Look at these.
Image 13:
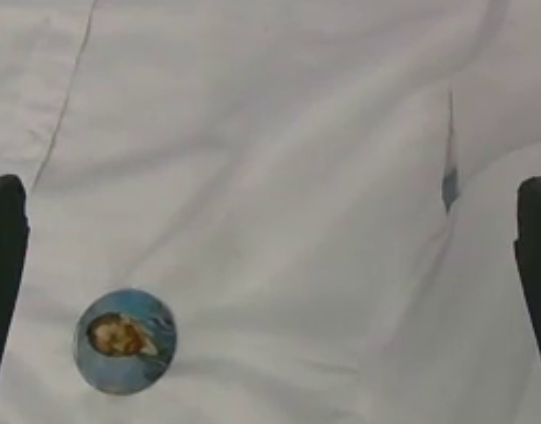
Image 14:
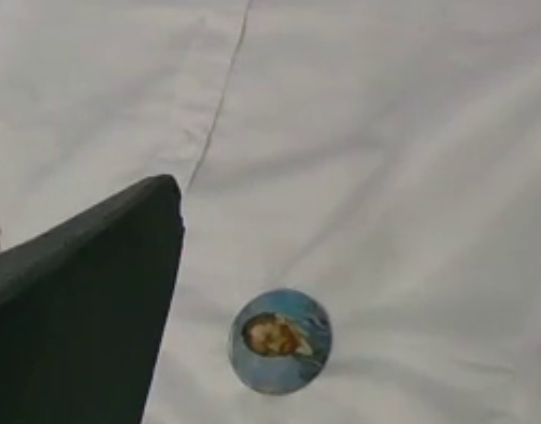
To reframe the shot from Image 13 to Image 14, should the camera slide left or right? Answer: Left.
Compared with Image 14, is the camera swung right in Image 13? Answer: Yes.
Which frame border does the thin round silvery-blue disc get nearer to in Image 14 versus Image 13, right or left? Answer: Right.
